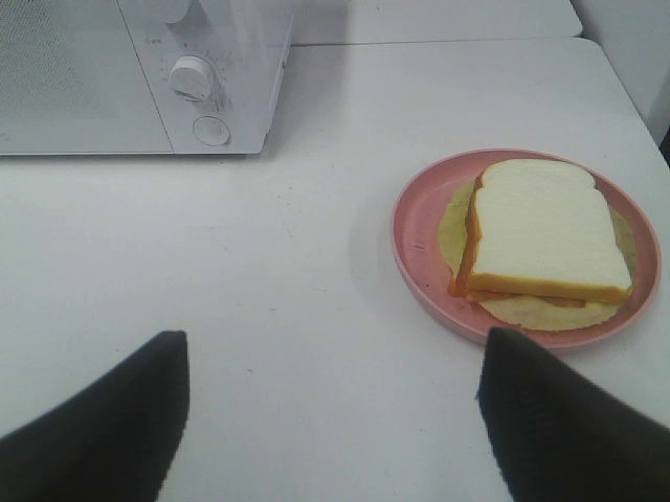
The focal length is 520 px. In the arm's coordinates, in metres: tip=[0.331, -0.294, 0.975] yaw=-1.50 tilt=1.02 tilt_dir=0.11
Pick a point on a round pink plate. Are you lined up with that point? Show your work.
Round pink plate: at (410, 246)
Spot straight below the gripper: below the image
Offset right in the image ≈ 0.059 m
Offset up in the image ≈ 0.219 m
Image right, in the arm's axes = (cos(yaw), sin(yaw)) = (cos(-1.50), sin(-1.50)) = (0.071, -0.997)
Image up, in the arm's axes = (-sin(yaw), cos(yaw)) = (0.997, 0.071)
Move = offset right × image right + offset up × image up = 0.059 × (0.071, -0.997) + 0.219 × (0.997, 0.071) = (0.223, -0.043) m
Goal = tip + move = (0.331, -0.294) + (0.223, -0.043) = (0.554, -0.337) m
Distance to move = √(0.223² + (-0.043)²) = 0.227 m
Lined up (within 0.02 m)? 0.227 ≥ 0.02, so no
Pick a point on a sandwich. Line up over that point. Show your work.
Sandwich: at (544, 224)
Spot straight below the gripper: below the image
Offset right in the image ≈ 0.157 m
Offset up in the image ≈ 0.201 m
Image right, in the arm's axes = (cos(yaw), sin(yaw)) = (cos(-1.50), sin(-1.50)) = (0.071, -0.997)
Image up, in the arm's axes = (-sin(yaw), cos(yaw)) = (0.997, 0.071)
Move = offset right × image right + offset up × image up = 0.157 × (0.071, -0.997) + 0.201 × (0.997, 0.071) = (0.212, -0.142) m
Goal = tip + move = (0.331, -0.294) + (0.212, -0.142) = (0.543, -0.436) m
Distance to move = √(0.212² + (-0.142)²) = 0.255 m
Lined up before the move (within 0.02 m)? 0.255 ≥ 0.02, so no
